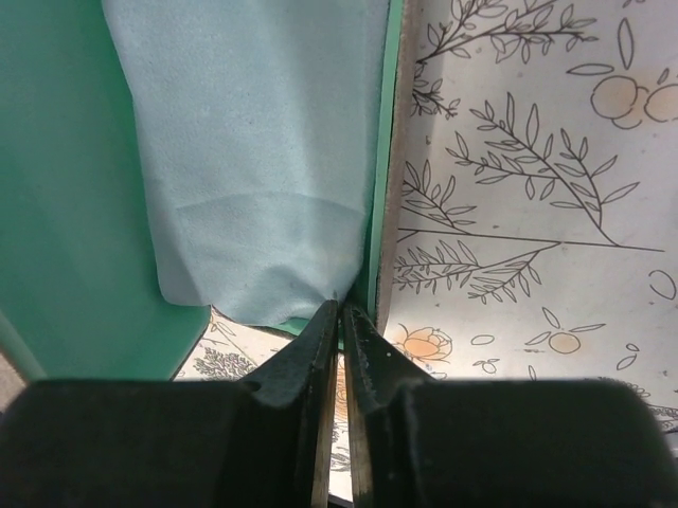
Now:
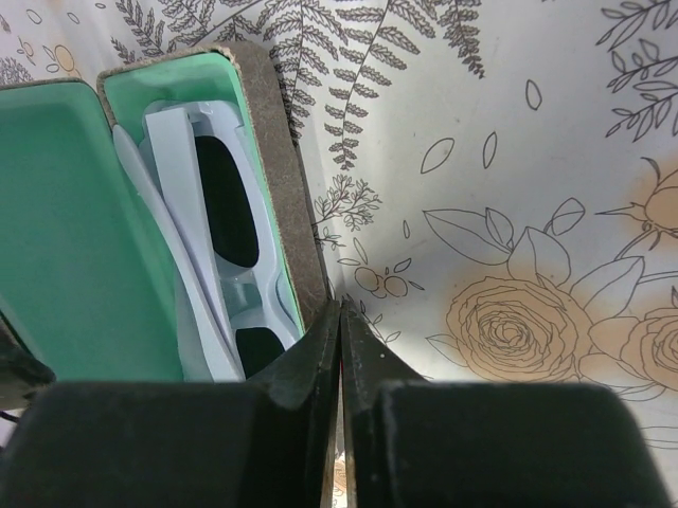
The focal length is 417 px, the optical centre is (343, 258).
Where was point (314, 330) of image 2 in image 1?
on the gripper
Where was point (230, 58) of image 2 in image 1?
moved
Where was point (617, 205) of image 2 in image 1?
out of view
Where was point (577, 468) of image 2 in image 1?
on the gripper
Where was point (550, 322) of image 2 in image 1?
out of view
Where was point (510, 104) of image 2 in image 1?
out of view
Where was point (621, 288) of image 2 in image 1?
out of view
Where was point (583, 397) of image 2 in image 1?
on the gripper
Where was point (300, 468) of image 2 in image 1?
on the gripper
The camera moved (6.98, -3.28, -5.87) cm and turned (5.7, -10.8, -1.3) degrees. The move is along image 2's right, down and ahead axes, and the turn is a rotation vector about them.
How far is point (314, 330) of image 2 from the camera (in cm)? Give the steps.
Same point in image 1: it moves with the camera, so can't triangulate
Depth ≈ 10.9 cm
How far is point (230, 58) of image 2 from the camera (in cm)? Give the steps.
Same point in image 1: it moved, so can't triangulate
Depth ≈ 10.4 cm
